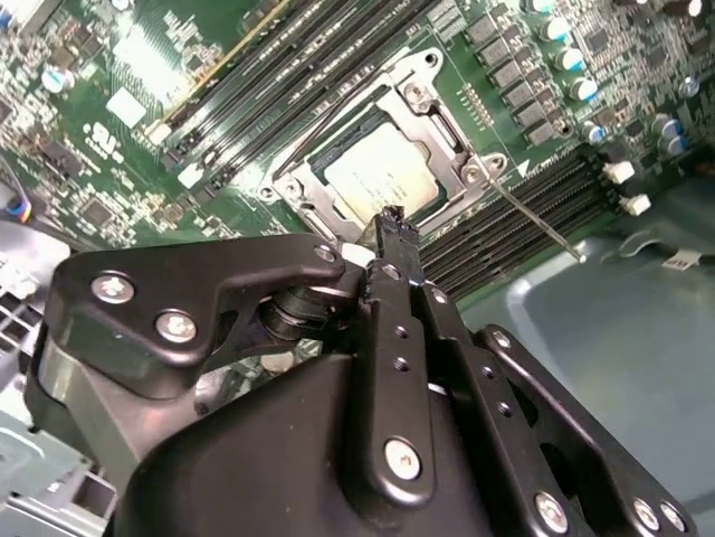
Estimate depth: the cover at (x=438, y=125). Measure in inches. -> 7.5 inches.
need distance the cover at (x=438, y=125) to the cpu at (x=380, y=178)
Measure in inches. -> They're about 1.3 inches apart.
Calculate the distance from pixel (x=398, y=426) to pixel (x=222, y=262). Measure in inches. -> It comes to 1.9 inches.
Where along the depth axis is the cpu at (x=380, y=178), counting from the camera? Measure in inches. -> About 7.9 inches from the camera.
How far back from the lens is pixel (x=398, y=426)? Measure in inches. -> It's about 2.7 inches away.
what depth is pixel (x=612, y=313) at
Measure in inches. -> It's 7.5 inches away.
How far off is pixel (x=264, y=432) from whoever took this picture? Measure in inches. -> Looks like 2.6 inches.
